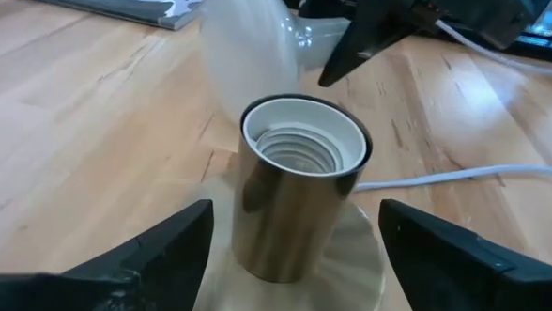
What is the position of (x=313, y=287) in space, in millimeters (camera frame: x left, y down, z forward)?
(-17, 60, 136)

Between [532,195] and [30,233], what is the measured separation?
295 mm

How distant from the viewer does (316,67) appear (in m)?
0.209

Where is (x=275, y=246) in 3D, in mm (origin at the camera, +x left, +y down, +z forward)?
(0, 36, 119)

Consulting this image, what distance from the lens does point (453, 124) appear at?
260 mm

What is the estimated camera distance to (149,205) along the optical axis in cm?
15.6

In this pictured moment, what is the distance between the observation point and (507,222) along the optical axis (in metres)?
0.185

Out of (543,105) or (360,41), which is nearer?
(360,41)

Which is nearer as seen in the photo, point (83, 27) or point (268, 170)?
point (268, 170)

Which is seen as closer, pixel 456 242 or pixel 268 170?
pixel 456 242

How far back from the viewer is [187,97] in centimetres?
23.5

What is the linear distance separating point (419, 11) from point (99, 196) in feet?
0.654

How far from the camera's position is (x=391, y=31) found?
0.199m

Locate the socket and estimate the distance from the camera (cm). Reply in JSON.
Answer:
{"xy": [297, 208], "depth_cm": 10.3}

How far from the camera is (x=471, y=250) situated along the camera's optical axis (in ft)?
0.227

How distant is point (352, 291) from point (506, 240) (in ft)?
0.345

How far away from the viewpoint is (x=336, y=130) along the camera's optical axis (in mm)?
119

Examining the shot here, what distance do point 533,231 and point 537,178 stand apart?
2.40 inches
